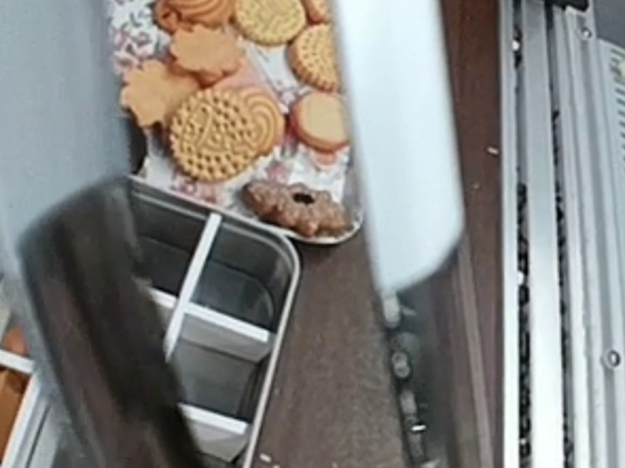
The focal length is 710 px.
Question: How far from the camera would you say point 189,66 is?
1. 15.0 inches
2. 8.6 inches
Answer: 1. 15.0 inches

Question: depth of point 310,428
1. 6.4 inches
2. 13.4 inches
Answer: 2. 13.4 inches

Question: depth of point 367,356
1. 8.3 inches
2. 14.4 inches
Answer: 2. 14.4 inches

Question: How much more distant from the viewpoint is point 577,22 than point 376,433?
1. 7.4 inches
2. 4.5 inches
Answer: 1. 7.4 inches

